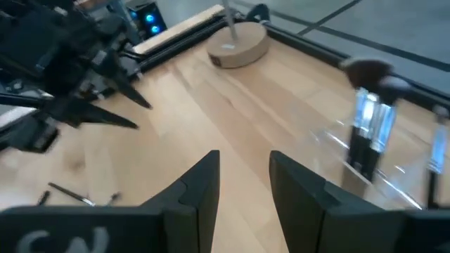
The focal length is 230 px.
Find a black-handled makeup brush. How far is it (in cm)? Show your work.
Position in the image: (394, 86)
Edges: (361, 169), (398, 78)
Size in the image = √((398 − 361)² + (169 − 78)²) = 98 px
Physical size ≈ 9.3 cm
Depth = focal length × physical size ÷ size in the image = 230 × 9.3 ÷ 98 = 21.8 cm
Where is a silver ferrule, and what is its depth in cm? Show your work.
Position in the image: (383, 123)
Edges: (374, 150), (389, 106)
Size in the image = √((389 − 374)² + (150 − 106)²) = 46 px
Physical size ≈ 4.5 cm
Depth = focal length × physical size ÷ size in the image = 230 × 4.5 ÷ 46 = 22.5 cm
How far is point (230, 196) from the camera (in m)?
0.297
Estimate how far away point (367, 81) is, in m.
0.224
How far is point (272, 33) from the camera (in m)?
0.525
